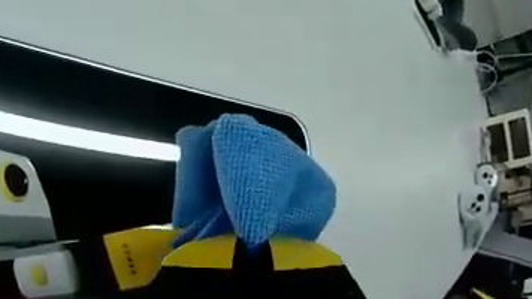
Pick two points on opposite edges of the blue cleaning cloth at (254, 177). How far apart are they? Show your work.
Real size ≈ 4.9 cm
Endpoints: (253, 246), (255, 121)
Size in pixels = √((255 − 253)² + (246 − 121)²) = 125 px
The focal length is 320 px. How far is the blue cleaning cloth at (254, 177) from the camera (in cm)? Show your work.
Depth = focal length × real size / size in pixels = 320 × 4.9 / 125 = 12.5 cm
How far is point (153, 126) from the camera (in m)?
0.126
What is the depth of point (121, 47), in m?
0.128
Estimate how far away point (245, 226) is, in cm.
11.2
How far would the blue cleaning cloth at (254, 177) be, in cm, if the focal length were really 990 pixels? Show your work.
Depth = focal length × real size / size in pixels = 990 × 4.9 / 125 = 38.8 cm
